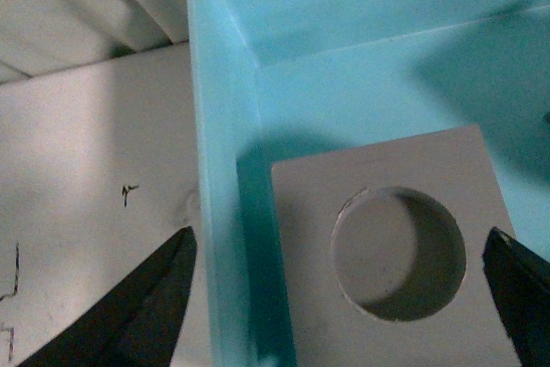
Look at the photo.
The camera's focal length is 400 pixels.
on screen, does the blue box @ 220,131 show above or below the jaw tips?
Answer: Above
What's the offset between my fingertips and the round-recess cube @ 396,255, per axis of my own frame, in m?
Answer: right by 0.032, down by 0.049, forward by 0.040
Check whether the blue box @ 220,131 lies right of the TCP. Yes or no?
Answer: No
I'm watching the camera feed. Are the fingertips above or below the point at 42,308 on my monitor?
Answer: Above
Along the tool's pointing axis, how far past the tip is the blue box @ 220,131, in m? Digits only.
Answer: 0.084
